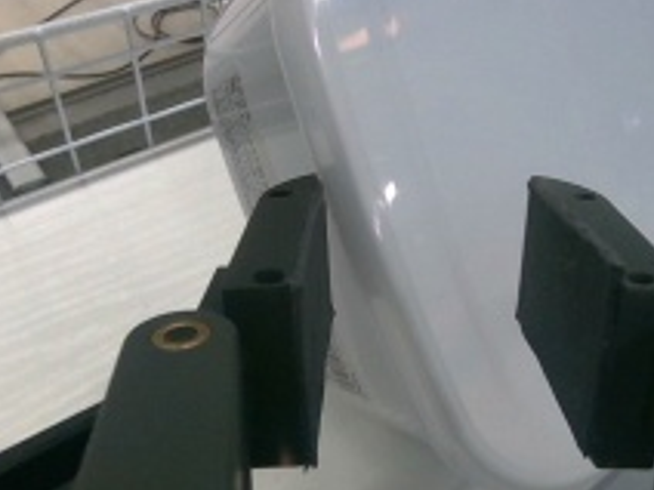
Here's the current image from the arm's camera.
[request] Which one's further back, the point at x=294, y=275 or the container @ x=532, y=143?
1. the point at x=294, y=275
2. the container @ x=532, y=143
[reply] 2
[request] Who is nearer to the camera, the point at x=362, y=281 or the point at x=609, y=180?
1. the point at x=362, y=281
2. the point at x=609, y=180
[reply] 1
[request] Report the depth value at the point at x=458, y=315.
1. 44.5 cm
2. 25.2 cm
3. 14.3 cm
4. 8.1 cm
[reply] 3
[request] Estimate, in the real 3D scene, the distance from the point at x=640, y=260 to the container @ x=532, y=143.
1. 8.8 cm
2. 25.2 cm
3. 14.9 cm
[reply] 1
